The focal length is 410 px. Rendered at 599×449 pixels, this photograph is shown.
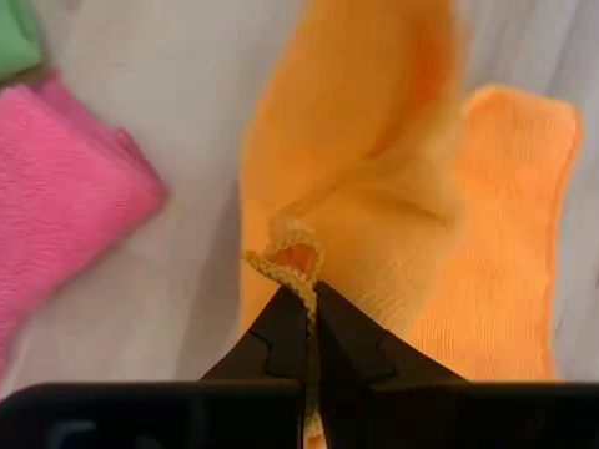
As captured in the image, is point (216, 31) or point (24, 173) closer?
point (24, 173)

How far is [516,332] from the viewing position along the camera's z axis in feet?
0.754

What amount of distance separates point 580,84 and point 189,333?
26.0 centimetres

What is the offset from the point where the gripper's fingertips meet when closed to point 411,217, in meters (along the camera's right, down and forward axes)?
(0.030, -0.021, 0.013)

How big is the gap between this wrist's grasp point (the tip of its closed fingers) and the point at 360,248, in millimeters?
19

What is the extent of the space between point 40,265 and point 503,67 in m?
0.269

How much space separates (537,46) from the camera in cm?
23.9

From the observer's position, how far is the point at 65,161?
0.187 m

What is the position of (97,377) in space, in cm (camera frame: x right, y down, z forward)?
(-10.4, 7.9, 20.2)

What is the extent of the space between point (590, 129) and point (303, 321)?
242mm

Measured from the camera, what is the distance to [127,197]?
0.631 ft

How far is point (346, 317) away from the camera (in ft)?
0.273

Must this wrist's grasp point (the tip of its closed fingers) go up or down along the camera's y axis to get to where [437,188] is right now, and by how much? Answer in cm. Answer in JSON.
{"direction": "up", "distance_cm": 3.0}

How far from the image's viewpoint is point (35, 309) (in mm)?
198

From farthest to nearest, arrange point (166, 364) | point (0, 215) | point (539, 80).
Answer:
point (539, 80) → point (166, 364) → point (0, 215)

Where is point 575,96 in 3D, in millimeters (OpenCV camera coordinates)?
(157, -73, 241)

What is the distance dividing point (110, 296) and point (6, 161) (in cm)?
8.1

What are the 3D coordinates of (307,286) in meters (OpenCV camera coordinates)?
(0.002, 0.015, 0.097)

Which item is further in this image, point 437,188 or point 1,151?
point 1,151

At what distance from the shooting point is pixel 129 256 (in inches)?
8.11

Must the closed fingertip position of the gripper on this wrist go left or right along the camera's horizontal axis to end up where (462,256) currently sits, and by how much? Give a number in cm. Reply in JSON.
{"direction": "right", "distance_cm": 8.5}

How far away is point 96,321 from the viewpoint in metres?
0.203

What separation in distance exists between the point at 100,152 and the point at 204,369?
121 millimetres

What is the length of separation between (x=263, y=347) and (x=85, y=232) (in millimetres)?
159

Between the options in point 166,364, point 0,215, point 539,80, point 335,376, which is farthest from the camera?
point 539,80

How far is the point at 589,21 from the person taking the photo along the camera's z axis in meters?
0.243

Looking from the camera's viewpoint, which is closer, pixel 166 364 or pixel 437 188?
pixel 437 188
